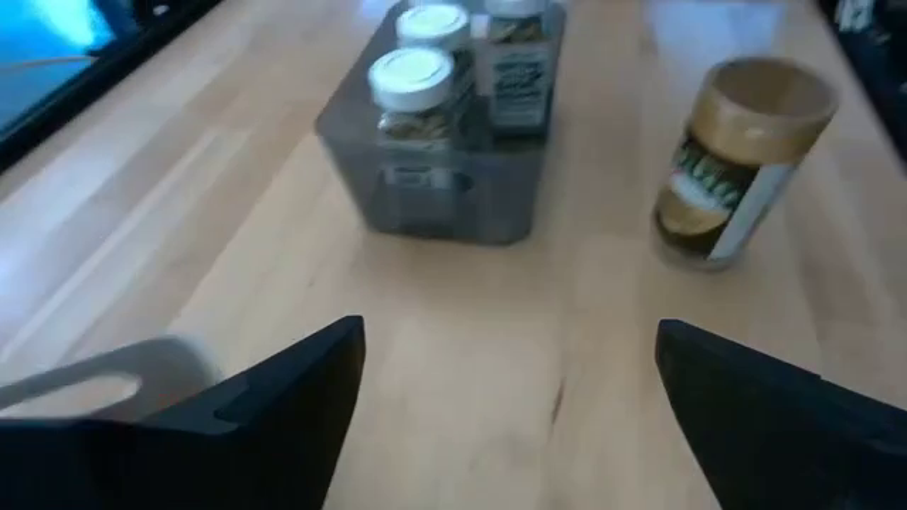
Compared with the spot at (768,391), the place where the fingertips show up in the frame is higher.
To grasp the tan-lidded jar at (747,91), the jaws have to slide right.
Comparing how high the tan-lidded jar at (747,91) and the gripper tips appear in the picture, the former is higher.
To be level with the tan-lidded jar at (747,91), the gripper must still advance 15.0 cm.
